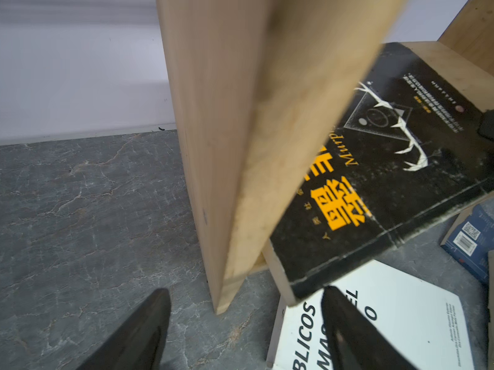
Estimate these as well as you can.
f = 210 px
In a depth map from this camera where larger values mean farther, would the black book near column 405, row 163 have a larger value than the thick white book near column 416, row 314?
no

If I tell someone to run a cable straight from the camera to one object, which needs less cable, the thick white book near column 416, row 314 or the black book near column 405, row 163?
the black book

